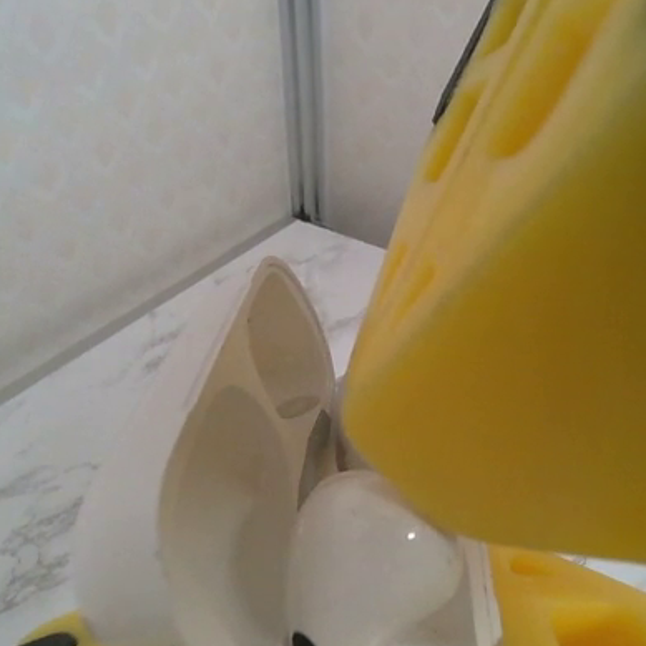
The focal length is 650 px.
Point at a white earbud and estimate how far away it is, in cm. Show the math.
Position in the image: (371, 570)
Endpoints: (289, 576), (426, 617)
Apparent span = √((426 - 289)² + (617 - 576)²) = 143 px
True span ≈ 1.3 cm
Depth = focal length · true span / apparent span = 650 · 1.3 / 143 = 5.9 cm
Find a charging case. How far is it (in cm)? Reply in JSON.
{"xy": [186, 520], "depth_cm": 4.9}
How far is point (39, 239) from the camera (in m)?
0.573
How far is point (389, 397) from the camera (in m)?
0.042
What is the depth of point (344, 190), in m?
0.858
